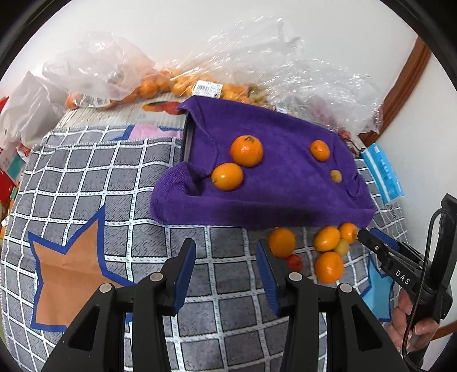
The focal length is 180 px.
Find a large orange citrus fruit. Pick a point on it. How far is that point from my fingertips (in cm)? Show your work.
Where the fingertips would meet: at (225, 244), depth ~ 13.1 cm
Large orange citrus fruit: at (246, 149), depth ~ 21.4 cm
Forward = object depth - fingertip depth = 21.4 - 13.1 = 8.3 cm
Right of the fingertips ~ 2.7 cm
Down from the fingertips ~ -9.7 cm
Straight-line distance = sqrt(forward**2 + right**2 + down**2) = sqrt(8.3**2 + 2.7**2 + (-9.7)**2) = 13.0 cm
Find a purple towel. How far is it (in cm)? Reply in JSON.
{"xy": [291, 189], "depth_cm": 24.1}
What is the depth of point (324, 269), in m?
0.170
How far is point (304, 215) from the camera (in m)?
0.194
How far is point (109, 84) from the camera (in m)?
0.193
